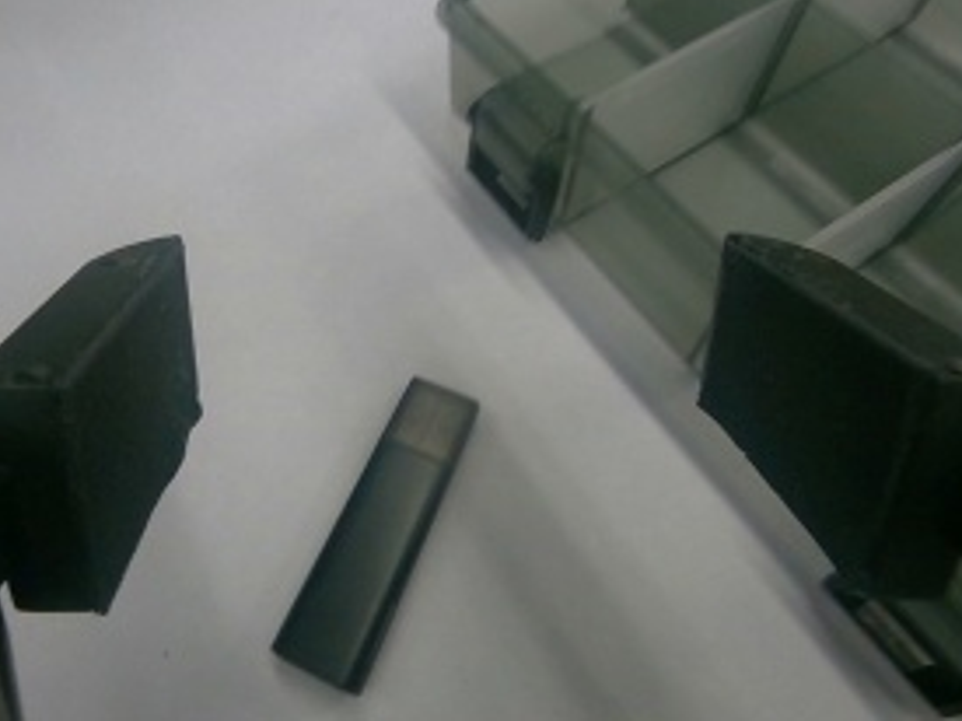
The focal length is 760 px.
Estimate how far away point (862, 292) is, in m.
0.09
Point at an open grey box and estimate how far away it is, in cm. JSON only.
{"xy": [781, 110], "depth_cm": 18.9}
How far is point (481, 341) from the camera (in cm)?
17.4
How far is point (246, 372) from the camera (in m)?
0.17
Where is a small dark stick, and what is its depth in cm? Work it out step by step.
Position in the image: (383, 526)
Edge pixels: (314, 672), (453, 393)
Apparent span = √((453 - 314)² + (672 - 393)²) = 312 px
Physical span ≈ 5.9 cm
Depth = focal length × physical span / apparent span = 760 × 5.9 / 312 = 14.4 cm
